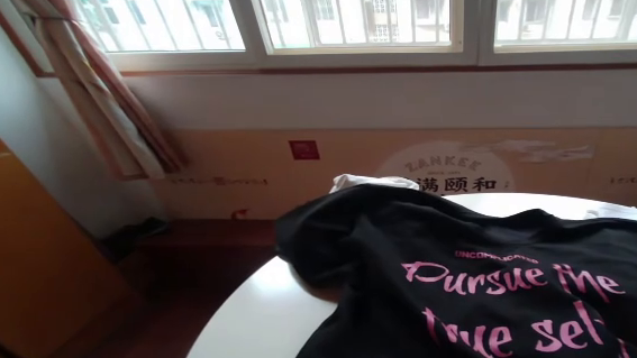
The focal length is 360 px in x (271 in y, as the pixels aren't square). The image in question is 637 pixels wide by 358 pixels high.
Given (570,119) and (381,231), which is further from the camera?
(570,119)

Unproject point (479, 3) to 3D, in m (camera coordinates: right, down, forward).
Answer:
(0.497, -0.728, 1.114)

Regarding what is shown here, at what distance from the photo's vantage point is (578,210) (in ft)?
1.796

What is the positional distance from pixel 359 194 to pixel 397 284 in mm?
215

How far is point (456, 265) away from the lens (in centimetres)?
44.5

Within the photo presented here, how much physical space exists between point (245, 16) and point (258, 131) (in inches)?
19.50

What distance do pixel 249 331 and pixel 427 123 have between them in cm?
115.3

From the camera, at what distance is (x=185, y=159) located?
5.661ft

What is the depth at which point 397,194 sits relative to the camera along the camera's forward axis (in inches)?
22.61

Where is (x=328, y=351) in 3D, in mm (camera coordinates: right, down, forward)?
(8, 234, 358)

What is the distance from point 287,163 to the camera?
5.334 feet

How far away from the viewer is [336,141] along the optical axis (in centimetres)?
148.9

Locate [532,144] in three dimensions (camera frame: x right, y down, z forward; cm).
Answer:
(80.0, -18.9, 123.4)

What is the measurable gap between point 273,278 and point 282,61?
3.751ft

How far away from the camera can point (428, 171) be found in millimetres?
1389

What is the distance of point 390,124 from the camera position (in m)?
1.397

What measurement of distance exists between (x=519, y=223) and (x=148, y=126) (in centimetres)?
138.4

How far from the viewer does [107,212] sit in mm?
1847

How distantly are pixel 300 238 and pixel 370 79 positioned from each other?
101.8 cm
